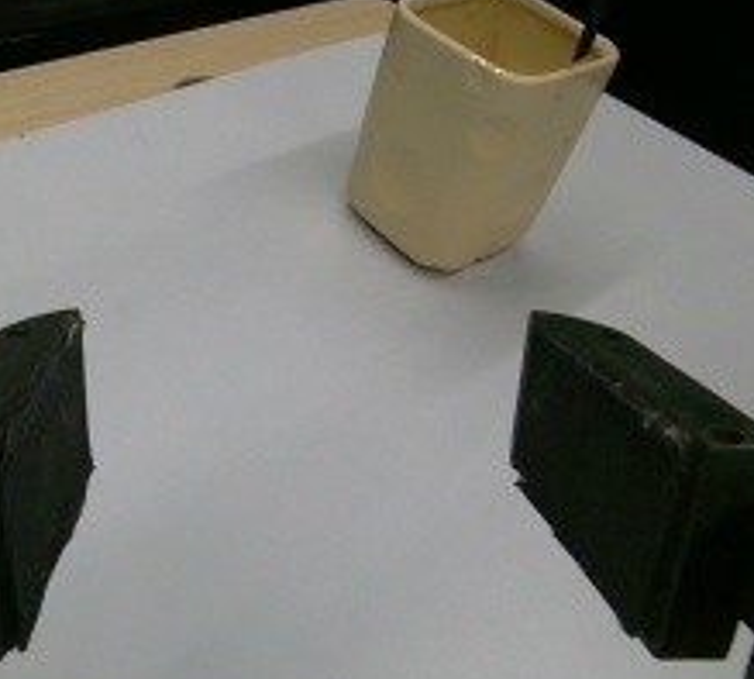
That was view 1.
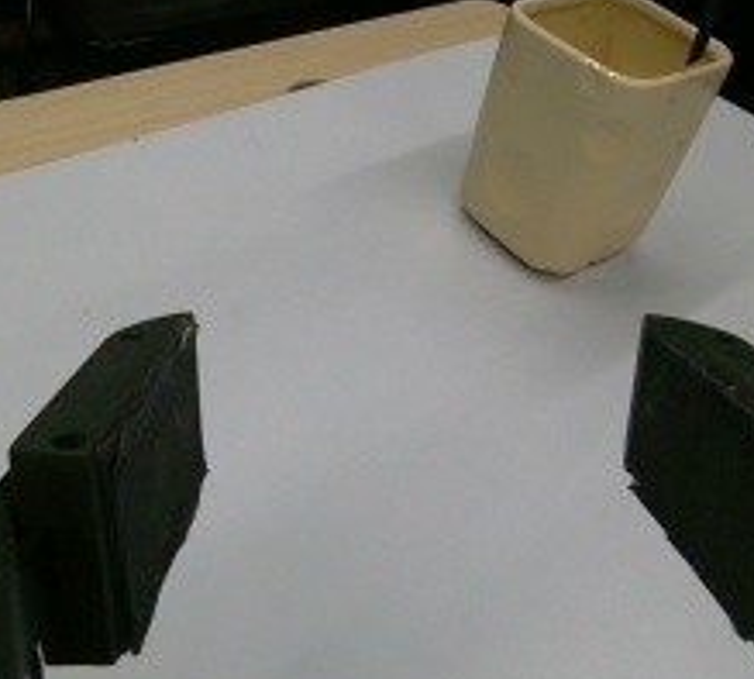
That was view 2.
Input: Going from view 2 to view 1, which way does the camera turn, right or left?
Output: Right.
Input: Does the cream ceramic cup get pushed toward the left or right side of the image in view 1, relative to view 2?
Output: Left.
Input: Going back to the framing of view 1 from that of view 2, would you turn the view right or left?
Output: Right.
